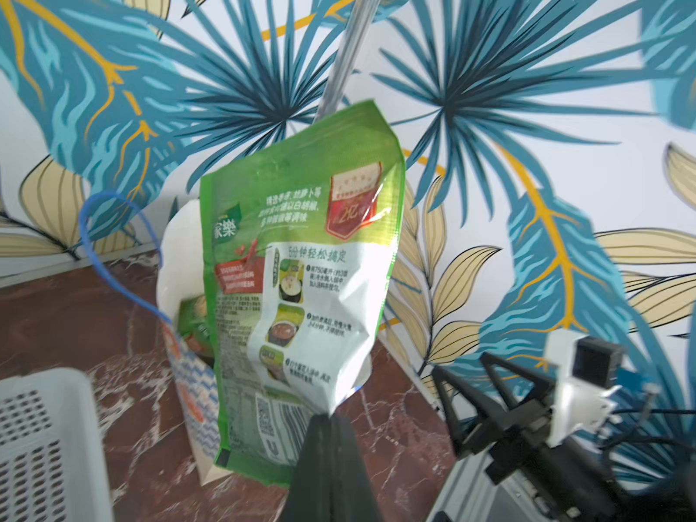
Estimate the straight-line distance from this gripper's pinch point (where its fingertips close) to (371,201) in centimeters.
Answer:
7.0

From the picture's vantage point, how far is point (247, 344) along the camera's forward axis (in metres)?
0.11

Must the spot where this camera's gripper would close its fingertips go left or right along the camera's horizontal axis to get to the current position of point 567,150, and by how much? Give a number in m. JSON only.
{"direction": "right", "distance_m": 0.339}

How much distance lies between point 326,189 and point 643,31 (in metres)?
0.53

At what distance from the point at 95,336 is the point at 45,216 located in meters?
0.21

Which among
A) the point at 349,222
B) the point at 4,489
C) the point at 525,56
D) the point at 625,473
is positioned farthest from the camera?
the point at 625,473

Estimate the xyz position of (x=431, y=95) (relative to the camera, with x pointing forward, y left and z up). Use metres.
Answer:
(0.576, -0.158, 0.299)

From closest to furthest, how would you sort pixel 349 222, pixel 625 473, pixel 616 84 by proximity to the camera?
pixel 349 222 → pixel 616 84 → pixel 625 473

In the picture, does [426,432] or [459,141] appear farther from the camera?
[426,432]

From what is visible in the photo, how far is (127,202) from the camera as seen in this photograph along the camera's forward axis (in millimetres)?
537

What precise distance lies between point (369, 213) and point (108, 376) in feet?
1.81

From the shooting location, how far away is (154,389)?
45.7cm

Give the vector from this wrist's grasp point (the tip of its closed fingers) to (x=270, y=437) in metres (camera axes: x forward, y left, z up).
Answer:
(0.013, 0.023, -0.012)

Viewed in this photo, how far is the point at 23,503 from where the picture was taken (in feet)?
1.05

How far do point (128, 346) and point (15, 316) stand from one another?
0.17 meters

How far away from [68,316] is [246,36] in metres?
0.54

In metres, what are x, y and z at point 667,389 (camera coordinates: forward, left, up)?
(0.479, -0.483, -0.183)

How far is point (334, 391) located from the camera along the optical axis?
0.09 meters

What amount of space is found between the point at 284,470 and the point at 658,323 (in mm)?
597

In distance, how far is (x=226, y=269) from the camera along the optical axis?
124 mm

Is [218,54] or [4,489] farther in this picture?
[218,54]

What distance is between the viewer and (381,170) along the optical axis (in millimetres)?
95

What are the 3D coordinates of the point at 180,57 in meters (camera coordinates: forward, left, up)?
(0.445, 0.268, 0.304)

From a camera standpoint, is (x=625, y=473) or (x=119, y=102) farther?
(x=625, y=473)

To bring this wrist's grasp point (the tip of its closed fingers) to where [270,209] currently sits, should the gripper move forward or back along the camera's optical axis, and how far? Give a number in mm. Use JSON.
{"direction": "forward", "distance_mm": 20}

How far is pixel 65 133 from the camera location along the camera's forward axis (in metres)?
0.40

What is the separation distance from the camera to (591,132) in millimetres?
446
